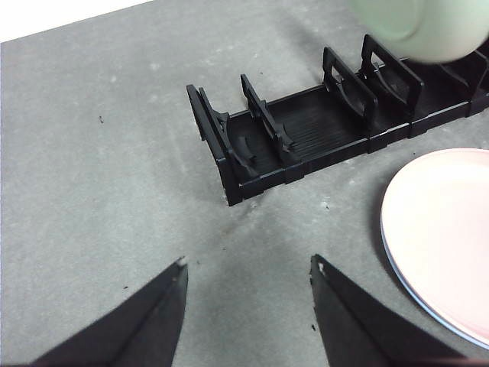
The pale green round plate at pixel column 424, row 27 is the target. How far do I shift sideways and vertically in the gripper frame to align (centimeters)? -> Right by 11.9 centimeters / up by 8.8 centimeters
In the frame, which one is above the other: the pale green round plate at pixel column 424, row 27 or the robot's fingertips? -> The pale green round plate at pixel column 424, row 27
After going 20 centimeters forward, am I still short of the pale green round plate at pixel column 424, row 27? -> Nope
